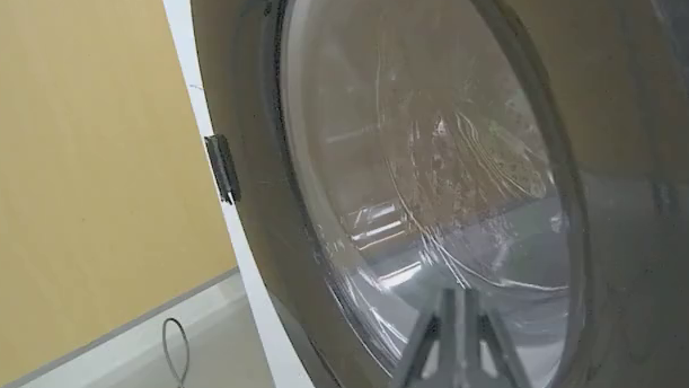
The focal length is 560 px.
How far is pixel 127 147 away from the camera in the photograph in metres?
1.123

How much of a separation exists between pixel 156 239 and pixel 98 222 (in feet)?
0.371

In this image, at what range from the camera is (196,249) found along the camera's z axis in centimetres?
124.5

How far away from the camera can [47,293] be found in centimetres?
105.2

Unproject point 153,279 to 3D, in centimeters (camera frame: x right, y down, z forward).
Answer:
(-37.7, 17.5, 118.4)

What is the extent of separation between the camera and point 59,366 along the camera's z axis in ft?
3.517

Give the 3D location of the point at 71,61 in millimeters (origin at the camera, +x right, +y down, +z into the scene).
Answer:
(-445, -214, 1045)

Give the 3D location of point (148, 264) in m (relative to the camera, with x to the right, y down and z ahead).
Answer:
(-0.383, 0.144, 1.175)

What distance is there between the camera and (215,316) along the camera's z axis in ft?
4.184

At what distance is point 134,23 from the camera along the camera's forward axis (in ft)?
3.640

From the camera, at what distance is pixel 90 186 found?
1086mm

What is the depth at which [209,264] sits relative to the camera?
126.8 centimetres

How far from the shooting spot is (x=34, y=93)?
101.4 centimetres
